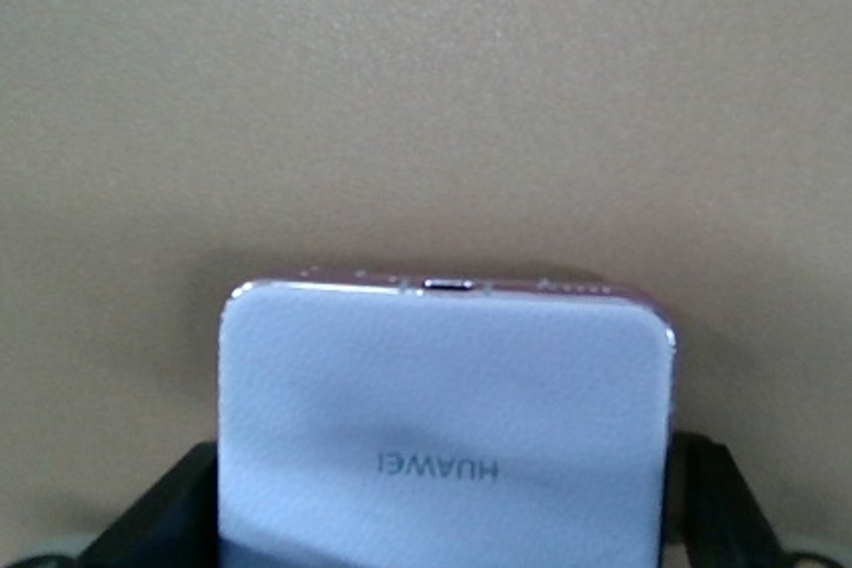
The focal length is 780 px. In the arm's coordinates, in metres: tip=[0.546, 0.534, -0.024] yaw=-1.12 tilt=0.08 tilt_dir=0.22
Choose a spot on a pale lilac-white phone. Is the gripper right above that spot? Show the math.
Pale lilac-white phone: pixel (446, 490)
Going straight down, the gripper lands at: (469, 464)
Gap right in the picture: about -0.001 m
Gap up in the picture: about 0.012 m (measured in the arm's xy plane; from this camera angle, the point appears below the landing spot)
Picture right, in the arm's axes = (cos(yaw), sin(yaw)) = (cos(-1.12), sin(-1.12)) = (0.436, -0.900)
Picture up, in the arm's axes = (-sin(yaw), cos(yaw)) = (0.900, 0.436)
Move = gap right * picture right + gap up * picture up = -0.001 * (0.436, -0.900) + 0.012 * (0.900, 0.436) = (0.010, 0.006) m
New position = tip + move = (0.546, 0.534) + (0.010, 0.006) = (0.556, 0.540) m
Length of the move = sqrt(0.010^2 + 0.006^2) = 0.012 m
Lined up (within 0.02 m)? 0.012 < 0.02, so yes
